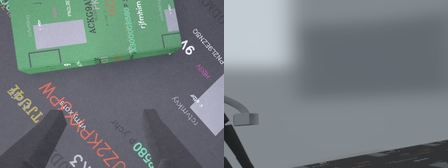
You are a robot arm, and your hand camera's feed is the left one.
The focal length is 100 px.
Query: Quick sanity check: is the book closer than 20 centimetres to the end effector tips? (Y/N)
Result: Y
